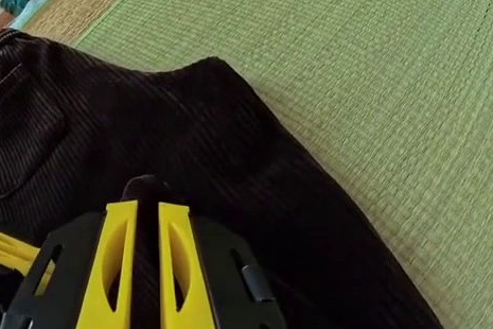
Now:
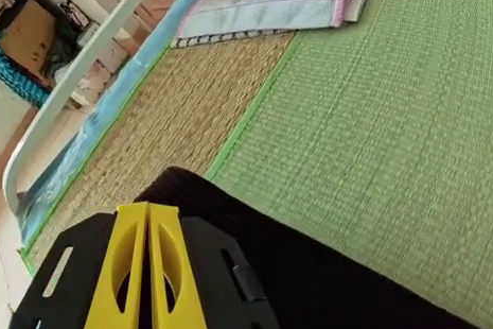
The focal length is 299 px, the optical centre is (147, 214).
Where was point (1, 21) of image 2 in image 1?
out of view
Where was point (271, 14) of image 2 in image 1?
out of view
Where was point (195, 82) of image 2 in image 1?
out of view
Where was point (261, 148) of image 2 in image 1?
[132, 10]
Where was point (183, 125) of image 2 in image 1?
out of view
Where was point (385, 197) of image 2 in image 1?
[207, 35]
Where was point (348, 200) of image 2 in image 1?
[178, 38]
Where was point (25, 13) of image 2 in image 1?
out of view
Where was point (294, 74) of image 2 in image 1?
out of view
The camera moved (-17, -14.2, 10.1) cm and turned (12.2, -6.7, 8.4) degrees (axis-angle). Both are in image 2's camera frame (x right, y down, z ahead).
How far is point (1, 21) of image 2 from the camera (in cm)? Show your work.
Same point in image 1: out of view, so can't triangulate
Estimated depth ≈ 164.9 cm
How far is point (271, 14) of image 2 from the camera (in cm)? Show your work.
Same point in image 1: out of view, so can't triangulate
Estimated depth ≈ 44.3 cm
